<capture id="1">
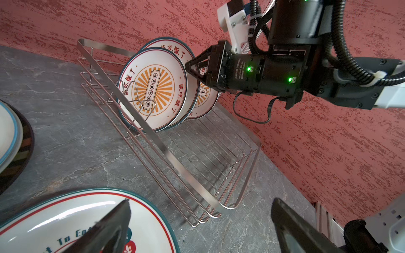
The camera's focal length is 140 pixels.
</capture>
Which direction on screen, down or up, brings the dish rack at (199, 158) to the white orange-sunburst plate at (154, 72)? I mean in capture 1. up
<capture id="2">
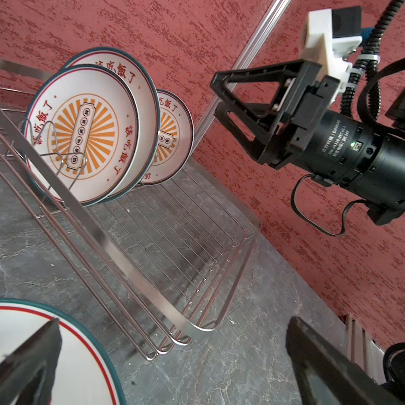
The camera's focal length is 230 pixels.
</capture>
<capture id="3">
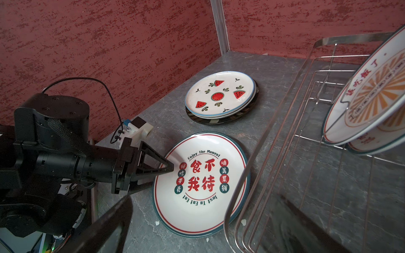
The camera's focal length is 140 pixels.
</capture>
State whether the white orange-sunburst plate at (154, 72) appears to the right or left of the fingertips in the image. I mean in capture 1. left
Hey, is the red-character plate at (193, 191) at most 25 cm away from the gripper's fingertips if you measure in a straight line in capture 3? yes
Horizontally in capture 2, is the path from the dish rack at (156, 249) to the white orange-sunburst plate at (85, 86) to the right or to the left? left
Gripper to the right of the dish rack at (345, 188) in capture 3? no
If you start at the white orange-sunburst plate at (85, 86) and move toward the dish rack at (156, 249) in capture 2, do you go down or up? down
